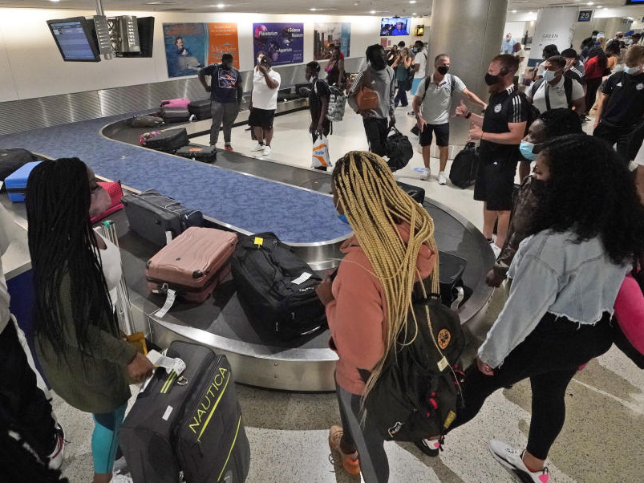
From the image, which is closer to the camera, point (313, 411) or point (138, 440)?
point (138, 440)

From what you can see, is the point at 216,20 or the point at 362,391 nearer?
the point at 362,391

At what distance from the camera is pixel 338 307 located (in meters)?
1.43

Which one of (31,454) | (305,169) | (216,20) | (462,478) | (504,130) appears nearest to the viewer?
(31,454)

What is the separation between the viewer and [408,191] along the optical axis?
4537 millimetres

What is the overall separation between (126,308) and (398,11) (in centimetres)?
1671

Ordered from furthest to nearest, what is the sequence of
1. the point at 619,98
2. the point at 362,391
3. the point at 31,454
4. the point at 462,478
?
1. the point at 619,98
2. the point at 462,478
3. the point at 362,391
4. the point at 31,454

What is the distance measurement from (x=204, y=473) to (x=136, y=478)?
26 cm

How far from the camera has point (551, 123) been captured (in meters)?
3.40

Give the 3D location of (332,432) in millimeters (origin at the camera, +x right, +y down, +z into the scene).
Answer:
(58, 1037, 2300)

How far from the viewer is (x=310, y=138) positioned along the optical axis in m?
9.73

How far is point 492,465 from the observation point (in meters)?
2.28

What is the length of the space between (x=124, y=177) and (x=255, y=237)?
324 cm

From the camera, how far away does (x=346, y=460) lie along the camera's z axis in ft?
7.09

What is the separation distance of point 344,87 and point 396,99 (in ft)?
17.4

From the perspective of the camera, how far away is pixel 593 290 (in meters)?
1.50

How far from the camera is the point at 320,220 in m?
4.57

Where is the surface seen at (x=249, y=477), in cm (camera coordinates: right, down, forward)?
(-39, 125, 226)

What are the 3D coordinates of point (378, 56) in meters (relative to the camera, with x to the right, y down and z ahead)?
(0.76, -2.51, 5.77)

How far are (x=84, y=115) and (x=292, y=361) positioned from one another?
34.2ft

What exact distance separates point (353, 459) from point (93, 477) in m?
1.31

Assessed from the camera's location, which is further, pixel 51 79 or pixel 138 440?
pixel 51 79

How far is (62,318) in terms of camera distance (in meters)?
1.57
